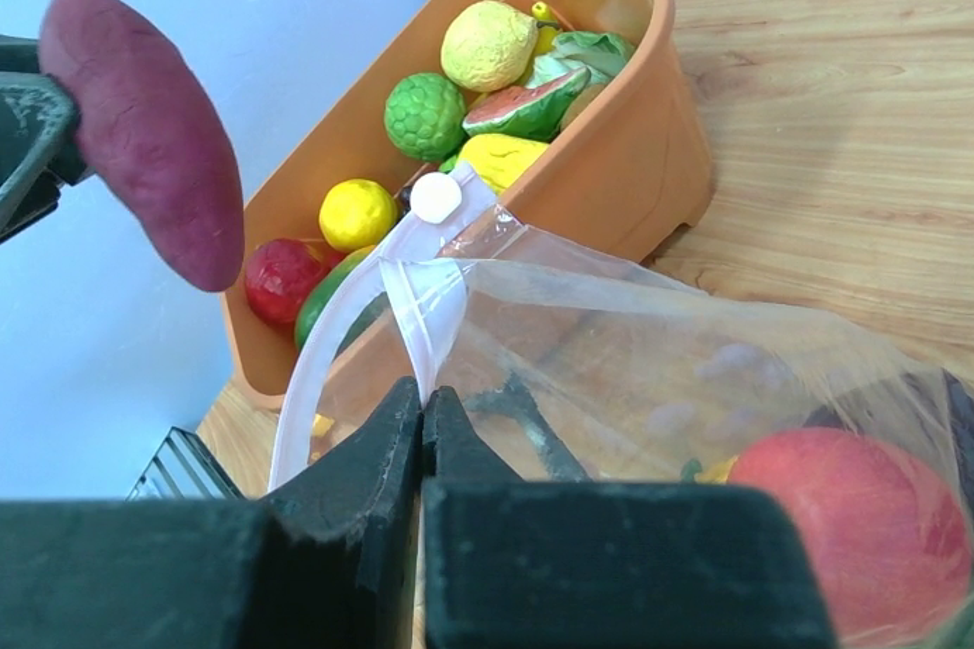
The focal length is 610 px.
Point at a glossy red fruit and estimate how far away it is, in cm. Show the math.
Position in the image: (287, 266)
Edge pixels: (254, 312), (307, 242)
Apparent size = √((307 - 254)² + (312 - 242)²) = 88 px
True size ≈ 7.7 cm
Distance from the camera = focal length · true size / apparent size = 610 · 7.7 / 88 = 53.4 cm
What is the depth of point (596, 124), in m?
0.33
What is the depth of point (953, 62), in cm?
39.5
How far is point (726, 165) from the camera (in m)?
0.47
